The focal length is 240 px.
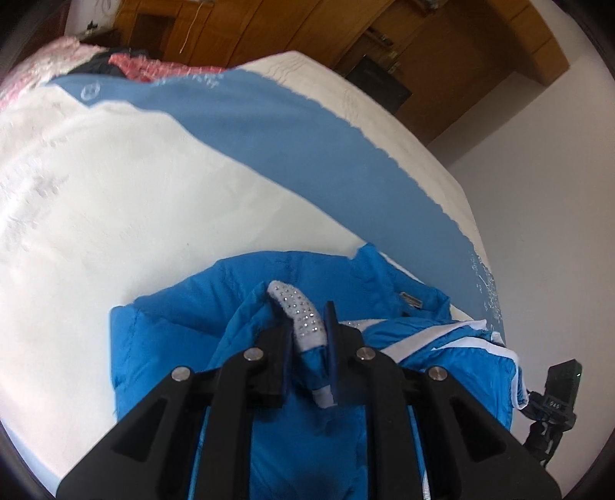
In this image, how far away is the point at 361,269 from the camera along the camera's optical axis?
23.5cm

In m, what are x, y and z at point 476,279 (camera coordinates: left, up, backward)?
(-0.451, -0.073, -0.500)

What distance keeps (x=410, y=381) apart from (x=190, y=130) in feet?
0.902

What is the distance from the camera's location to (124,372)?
89 millimetres

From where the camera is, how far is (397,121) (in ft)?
2.533

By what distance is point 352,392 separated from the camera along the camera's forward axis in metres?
0.067

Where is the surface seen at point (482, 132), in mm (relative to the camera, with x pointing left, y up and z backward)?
(-1569, 1058, -1450)

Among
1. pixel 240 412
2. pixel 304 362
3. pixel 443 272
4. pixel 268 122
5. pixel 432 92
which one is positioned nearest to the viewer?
pixel 240 412

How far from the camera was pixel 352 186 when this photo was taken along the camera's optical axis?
32.6 centimetres

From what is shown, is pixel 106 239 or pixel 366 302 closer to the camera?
pixel 106 239

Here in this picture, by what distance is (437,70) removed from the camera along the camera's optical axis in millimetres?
1453

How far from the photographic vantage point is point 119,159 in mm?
149

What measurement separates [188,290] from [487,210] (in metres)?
1.749

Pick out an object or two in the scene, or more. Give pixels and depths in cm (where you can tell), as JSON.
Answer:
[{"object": "white cover", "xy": [115, 200], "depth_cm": 13.9}, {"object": "wide blue band", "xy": [292, 142]}, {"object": "bright blue puffer jacket", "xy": [181, 319], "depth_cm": 12.5}]

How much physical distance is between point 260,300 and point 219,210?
0.326 ft

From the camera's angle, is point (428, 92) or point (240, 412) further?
point (428, 92)

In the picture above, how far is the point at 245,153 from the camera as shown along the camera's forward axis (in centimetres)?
23.7
